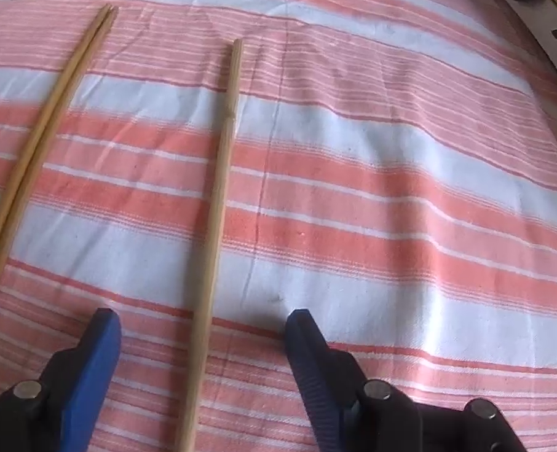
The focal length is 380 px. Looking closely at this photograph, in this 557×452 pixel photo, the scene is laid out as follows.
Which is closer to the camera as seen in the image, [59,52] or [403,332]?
[403,332]

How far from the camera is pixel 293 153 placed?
15.9 cm

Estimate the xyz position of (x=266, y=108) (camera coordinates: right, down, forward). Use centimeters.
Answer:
(-0.4, -5.4, 17.0)

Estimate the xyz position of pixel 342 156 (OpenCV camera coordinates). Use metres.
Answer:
(0.028, -0.030, 0.162)

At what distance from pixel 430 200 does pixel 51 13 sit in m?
0.255

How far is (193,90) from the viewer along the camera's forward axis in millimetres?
169

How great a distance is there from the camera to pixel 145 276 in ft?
0.403

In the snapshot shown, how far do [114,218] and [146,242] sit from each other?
0.016 metres

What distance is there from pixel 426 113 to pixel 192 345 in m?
0.163

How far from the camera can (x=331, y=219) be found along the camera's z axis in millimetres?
146

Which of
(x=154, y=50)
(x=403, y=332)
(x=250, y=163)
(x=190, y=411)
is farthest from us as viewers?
(x=154, y=50)

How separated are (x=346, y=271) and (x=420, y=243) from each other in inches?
1.40

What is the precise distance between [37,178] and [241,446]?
0.129m

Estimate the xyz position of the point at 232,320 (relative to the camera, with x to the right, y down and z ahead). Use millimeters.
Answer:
(-14, 31, 121)

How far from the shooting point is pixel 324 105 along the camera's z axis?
0.176m

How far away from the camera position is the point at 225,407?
0.351 ft

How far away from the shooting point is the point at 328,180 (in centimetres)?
15.5

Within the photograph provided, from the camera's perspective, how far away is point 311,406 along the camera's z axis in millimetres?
92

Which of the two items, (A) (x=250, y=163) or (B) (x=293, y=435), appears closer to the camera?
(B) (x=293, y=435)

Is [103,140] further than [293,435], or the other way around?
[103,140]

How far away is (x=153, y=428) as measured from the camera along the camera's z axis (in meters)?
0.099

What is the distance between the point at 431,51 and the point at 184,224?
0.672 feet

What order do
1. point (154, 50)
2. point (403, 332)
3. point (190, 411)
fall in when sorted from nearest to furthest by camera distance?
1. point (190, 411)
2. point (403, 332)
3. point (154, 50)
